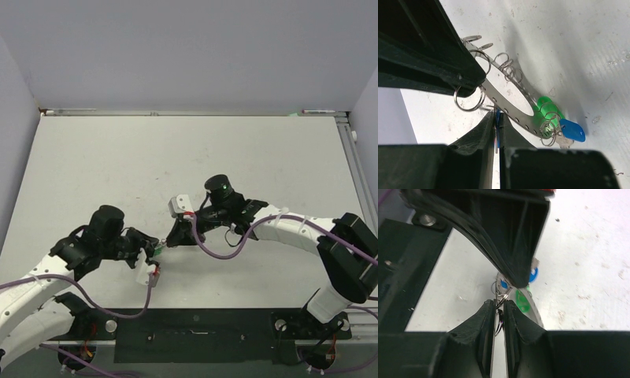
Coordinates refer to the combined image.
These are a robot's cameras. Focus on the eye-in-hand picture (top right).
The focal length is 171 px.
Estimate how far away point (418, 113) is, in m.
0.537
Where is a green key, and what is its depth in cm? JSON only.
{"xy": [546, 108], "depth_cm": 21.2}
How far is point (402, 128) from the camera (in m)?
0.620
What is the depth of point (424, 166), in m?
0.031
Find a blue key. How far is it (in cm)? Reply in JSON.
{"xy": [572, 131], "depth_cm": 19.3}
